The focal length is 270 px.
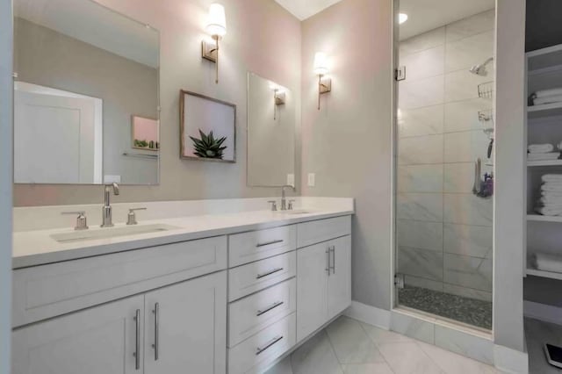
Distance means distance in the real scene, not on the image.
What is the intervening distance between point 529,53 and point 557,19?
389mm

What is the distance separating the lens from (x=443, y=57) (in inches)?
93.4

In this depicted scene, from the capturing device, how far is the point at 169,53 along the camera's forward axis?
1.56 meters

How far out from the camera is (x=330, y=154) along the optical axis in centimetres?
227

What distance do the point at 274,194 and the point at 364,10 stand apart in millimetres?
1613

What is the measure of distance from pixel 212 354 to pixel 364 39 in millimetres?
2289

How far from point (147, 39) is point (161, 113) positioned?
1.30ft

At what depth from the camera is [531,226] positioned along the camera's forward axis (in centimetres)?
203

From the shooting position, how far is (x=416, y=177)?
2330 millimetres

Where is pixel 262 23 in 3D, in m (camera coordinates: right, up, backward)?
(-0.15, 1.29, -2.12)

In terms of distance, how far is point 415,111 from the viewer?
2.28 meters

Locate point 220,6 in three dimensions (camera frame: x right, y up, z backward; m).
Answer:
(-0.38, 1.14, -1.69)

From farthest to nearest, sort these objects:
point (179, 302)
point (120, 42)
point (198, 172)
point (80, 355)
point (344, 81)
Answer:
point (344, 81), point (198, 172), point (120, 42), point (179, 302), point (80, 355)

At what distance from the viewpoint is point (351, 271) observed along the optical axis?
213 centimetres

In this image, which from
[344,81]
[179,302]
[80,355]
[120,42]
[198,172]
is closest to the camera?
[80,355]

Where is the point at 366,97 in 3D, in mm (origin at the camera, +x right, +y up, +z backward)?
(665, 699, -2078)

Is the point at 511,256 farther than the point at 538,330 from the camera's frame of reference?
No

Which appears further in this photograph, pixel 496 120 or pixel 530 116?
pixel 530 116

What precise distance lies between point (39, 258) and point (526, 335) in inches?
106

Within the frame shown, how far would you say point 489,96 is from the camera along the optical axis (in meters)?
1.75

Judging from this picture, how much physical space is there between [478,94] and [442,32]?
0.77 metres

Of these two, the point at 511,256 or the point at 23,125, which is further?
the point at 511,256

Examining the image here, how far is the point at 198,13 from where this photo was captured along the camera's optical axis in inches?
66.2
